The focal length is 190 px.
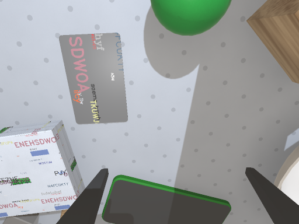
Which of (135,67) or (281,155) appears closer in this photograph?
(135,67)

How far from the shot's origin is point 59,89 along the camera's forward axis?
0.19m

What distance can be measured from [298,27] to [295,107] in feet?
0.36

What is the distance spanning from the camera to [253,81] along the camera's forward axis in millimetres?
187

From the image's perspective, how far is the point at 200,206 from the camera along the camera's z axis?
0.773 feet

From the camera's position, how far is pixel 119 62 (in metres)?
0.18

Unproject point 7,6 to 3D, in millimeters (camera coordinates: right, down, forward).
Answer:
(-118, -88, 159)

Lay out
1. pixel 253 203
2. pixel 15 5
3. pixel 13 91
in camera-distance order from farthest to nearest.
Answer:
pixel 253 203, pixel 13 91, pixel 15 5

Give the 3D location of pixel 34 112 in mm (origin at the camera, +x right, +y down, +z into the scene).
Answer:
(-116, 0, 194)

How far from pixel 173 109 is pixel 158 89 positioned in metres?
0.03

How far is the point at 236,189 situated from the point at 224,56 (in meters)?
0.16

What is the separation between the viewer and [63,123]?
0.20m

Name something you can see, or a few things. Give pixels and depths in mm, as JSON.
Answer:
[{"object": "card", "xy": [95, 77], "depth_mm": 181}, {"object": "phone", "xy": [160, 204], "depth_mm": 233}, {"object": "box", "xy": [37, 170], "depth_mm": 190}]

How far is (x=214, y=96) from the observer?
0.629ft

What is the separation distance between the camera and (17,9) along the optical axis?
16.0 cm

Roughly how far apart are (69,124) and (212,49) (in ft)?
0.52

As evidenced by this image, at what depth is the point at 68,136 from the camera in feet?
0.67

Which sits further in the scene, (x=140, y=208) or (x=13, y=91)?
(x=140, y=208)
